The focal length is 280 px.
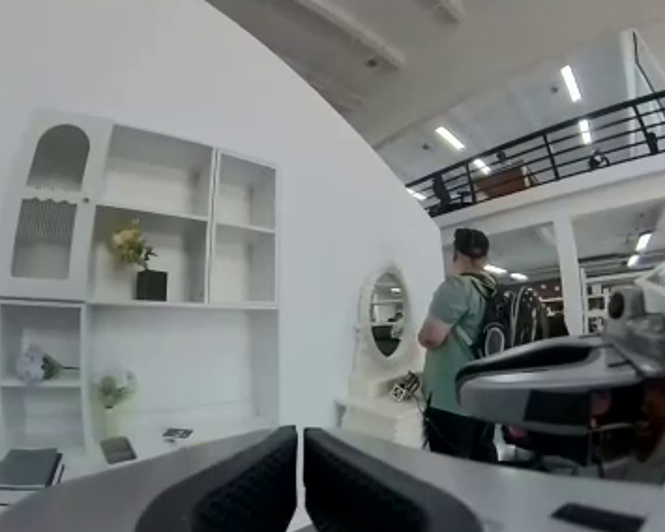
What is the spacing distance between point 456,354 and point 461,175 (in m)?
4.312

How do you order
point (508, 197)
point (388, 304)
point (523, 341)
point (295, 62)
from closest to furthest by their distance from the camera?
point (523, 341)
point (388, 304)
point (508, 197)
point (295, 62)

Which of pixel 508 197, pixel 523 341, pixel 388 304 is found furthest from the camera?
pixel 508 197

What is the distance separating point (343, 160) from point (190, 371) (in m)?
1.643

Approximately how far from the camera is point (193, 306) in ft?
2.940

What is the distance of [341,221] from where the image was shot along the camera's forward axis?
1826 millimetres

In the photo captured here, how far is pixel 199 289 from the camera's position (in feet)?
3.238

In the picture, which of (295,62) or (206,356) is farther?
(295,62)

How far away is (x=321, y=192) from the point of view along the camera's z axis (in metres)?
1.751

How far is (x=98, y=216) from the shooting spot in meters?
0.783

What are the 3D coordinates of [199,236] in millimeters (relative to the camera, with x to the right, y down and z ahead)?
(-520, -121, 1040)

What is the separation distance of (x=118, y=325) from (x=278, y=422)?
2.475 ft

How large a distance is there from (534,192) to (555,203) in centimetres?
36.5

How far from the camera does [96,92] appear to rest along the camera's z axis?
37.01 inches

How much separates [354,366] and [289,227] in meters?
0.928

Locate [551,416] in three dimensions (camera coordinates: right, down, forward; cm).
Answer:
(12.1, 7.8, 12.3)

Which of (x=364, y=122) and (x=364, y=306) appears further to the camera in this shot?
(x=364, y=122)

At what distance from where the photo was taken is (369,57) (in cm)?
472.6

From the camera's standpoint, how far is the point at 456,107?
463.0 cm

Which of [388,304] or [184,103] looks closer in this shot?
[184,103]

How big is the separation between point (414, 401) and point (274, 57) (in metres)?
2.363

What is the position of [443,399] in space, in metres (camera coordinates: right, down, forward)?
(0.562, 0.655, 1.290)

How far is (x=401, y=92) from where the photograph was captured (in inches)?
202.94
